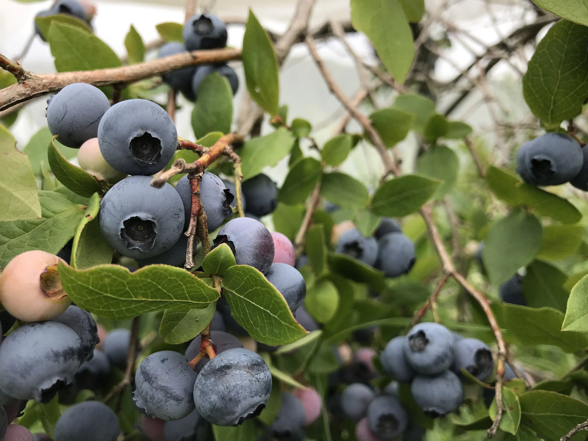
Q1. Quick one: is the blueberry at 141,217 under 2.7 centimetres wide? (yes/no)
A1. Yes.

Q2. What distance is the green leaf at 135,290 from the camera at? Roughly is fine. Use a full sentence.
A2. From the lens, the green leaf at 135,290 is about 5 inches away.

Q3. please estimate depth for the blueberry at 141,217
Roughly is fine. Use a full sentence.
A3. The distance between the lens and the blueberry at 141,217 is 5 inches.

